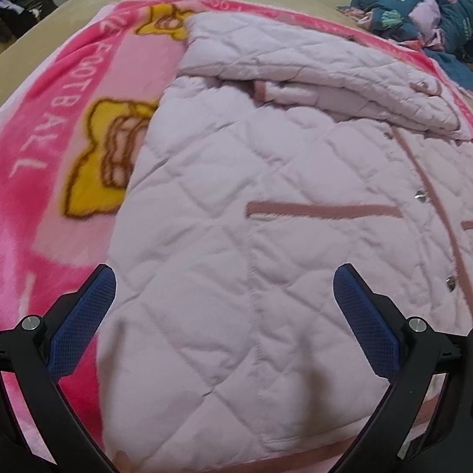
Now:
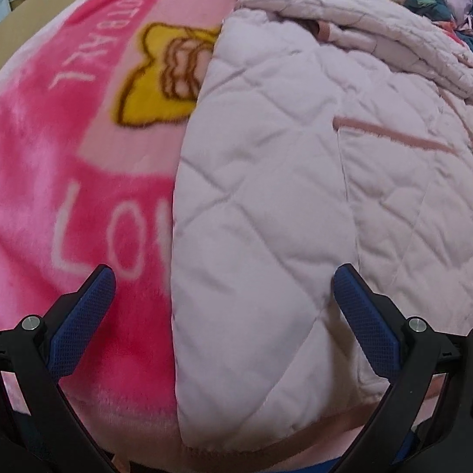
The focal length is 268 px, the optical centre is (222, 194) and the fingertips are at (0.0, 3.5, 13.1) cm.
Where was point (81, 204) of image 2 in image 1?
[37, 292]
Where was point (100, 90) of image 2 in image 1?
[51, 179]
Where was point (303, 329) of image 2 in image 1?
[191, 402]
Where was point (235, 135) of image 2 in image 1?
[148, 235]
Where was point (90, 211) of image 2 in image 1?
[44, 297]
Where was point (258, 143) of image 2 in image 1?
[168, 241]
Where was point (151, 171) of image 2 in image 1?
[88, 262]
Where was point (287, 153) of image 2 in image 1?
[192, 250]
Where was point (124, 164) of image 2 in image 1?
[69, 255]
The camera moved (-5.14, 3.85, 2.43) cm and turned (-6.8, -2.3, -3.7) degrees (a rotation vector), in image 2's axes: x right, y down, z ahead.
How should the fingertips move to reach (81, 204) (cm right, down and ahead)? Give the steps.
Same point in image 1: (37, 292)
Lens distortion: too large to triangulate
Depth ~ 14.3 cm
Right of the camera ~ -8.4 cm
Down from the camera ~ 0.6 cm
From the fingertips = (right, down, depth) - fingertips = (-8.4, 0.6, 14.3) - (0.0, 3.5, 13.1) = (-8.4, -2.9, 1.2) cm
Between the fingers? no
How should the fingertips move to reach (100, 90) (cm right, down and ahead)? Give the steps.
Same point in image 1: (51, 179)
Lens distortion: too large to triangulate
Depth ~ 20.1 cm
Right of the camera ~ -10.5 cm
Down from the camera ~ -8.9 cm
From the fingertips = (right, down, depth) - fingertips = (-10.5, -8.9, 20.1) - (0.0, 3.5, 13.1) = (-10.5, -12.4, 7.0) cm
Between the fingers? no
